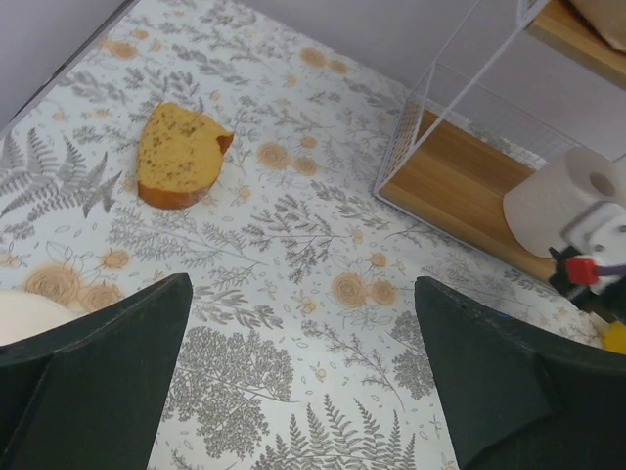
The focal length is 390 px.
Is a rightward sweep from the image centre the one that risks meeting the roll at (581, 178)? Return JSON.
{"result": "yes"}

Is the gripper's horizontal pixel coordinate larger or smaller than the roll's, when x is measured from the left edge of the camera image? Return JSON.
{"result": "smaller"}

